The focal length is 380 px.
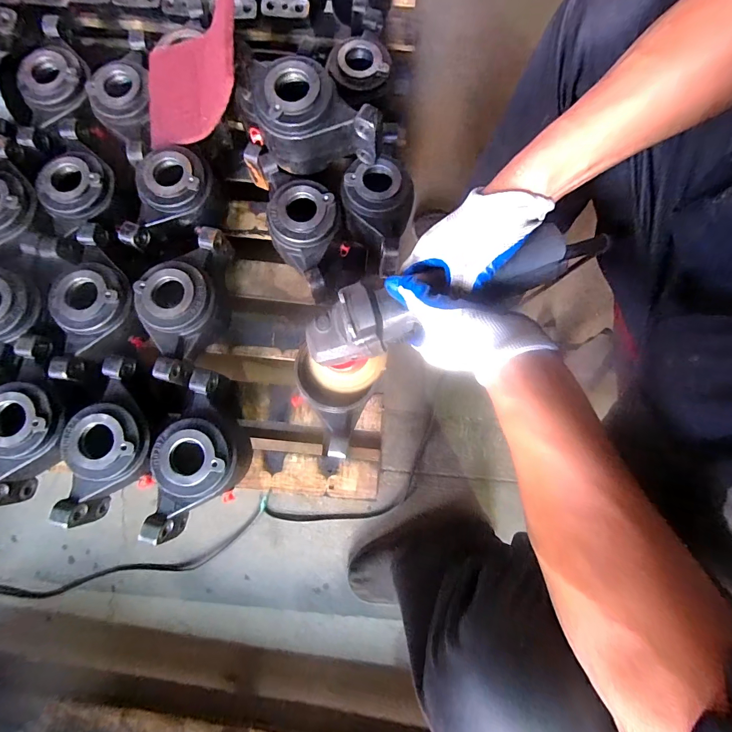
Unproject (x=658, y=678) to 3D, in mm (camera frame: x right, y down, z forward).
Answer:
(130, 139, 171)

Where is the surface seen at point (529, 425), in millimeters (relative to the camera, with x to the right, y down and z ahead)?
(112, 41, 263)

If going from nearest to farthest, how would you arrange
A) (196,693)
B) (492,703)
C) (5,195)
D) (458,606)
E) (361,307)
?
(492,703)
(458,606)
(361,307)
(5,195)
(196,693)

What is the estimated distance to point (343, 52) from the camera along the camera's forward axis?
0.608m

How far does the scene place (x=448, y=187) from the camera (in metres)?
0.778

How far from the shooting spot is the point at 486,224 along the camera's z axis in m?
0.327

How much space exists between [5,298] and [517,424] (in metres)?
0.679

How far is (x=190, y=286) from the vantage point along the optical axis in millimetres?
528

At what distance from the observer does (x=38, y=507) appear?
0.677 meters

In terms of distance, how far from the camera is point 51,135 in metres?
0.615

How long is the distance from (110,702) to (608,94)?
1019 mm

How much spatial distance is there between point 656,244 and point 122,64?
0.789 metres

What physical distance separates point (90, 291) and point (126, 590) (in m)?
0.500

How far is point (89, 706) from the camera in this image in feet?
2.051

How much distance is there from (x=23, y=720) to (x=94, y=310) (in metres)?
0.672

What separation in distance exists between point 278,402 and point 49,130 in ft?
1.854

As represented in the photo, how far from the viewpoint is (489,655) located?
8.74 inches

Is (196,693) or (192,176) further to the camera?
(196,693)

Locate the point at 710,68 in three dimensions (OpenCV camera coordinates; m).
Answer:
(0.249, -0.214, 0.277)

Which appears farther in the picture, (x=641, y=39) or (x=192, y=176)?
(x=192, y=176)

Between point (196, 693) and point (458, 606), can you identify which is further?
point (196, 693)

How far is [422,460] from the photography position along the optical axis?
0.695 meters

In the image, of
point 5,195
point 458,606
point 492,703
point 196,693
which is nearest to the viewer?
point 492,703
